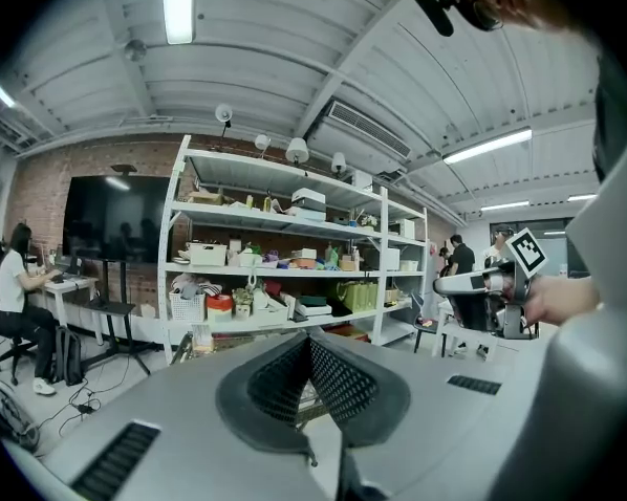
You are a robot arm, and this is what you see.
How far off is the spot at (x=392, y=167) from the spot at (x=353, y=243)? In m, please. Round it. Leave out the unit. 1.3
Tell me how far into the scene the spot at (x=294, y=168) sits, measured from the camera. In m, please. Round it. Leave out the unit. 1.2
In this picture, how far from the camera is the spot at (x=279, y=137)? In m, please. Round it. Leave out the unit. 1.7
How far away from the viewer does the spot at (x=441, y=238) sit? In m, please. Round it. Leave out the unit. 3.8
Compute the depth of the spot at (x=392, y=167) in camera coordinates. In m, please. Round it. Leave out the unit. 2.1
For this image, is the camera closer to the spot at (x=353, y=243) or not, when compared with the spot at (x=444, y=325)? no
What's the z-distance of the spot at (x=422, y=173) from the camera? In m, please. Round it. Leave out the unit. 2.6
